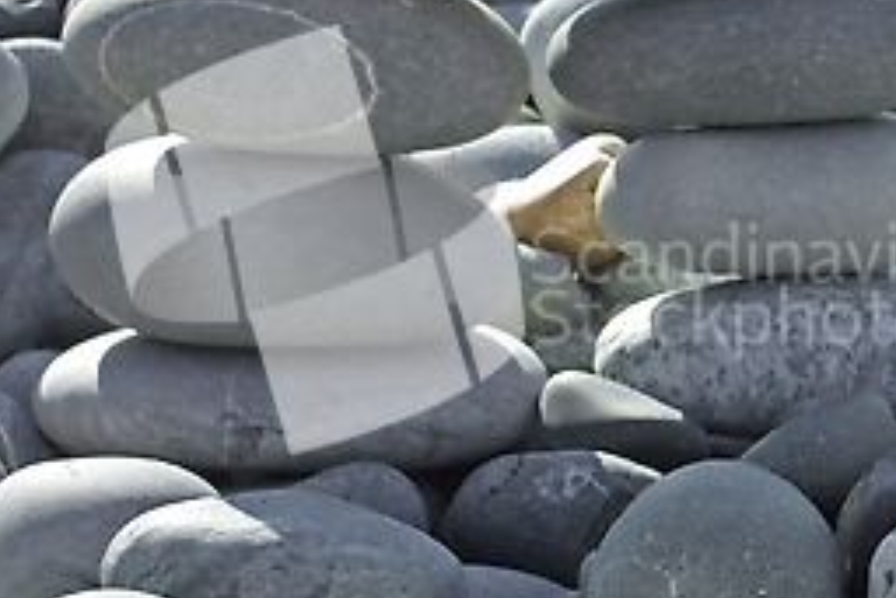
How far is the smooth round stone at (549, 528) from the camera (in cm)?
270.1
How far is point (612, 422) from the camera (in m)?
2.877
